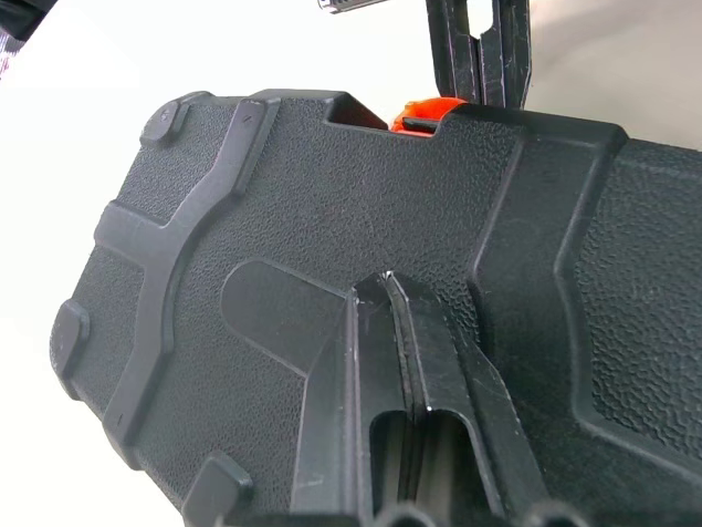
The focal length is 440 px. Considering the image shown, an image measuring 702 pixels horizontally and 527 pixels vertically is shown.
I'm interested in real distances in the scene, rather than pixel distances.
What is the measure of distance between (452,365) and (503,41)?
0.110 metres

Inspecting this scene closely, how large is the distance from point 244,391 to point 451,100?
107 mm

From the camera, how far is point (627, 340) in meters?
0.092

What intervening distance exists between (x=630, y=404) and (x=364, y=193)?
0.082m

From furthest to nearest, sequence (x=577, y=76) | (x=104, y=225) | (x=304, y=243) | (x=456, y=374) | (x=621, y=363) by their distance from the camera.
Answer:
(x=104, y=225) > (x=577, y=76) > (x=304, y=243) > (x=621, y=363) > (x=456, y=374)

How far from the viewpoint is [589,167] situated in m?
0.103

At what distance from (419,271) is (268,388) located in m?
0.055

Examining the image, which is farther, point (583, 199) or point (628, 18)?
point (628, 18)

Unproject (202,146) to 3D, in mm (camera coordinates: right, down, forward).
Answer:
(-62, -49, 184)

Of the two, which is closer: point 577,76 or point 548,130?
point 548,130

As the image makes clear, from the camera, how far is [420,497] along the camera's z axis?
0.206 feet

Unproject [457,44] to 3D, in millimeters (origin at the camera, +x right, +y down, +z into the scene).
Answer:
(33, -68, 137)

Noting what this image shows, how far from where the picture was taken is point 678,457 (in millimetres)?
81

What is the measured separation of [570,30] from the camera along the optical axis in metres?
0.171

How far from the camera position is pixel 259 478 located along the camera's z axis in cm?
12.3

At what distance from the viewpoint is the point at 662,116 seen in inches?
5.57

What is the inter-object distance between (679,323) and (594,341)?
1.6 cm

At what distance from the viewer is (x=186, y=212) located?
17.3 centimetres

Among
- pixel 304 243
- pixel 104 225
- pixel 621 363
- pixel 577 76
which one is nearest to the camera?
pixel 621 363

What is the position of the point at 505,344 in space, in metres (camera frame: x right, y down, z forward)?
(0.035, 0.018, 0.099)

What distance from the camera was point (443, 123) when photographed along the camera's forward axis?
0.123 metres

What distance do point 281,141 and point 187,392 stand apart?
92 millimetres

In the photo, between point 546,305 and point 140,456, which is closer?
point 546,305
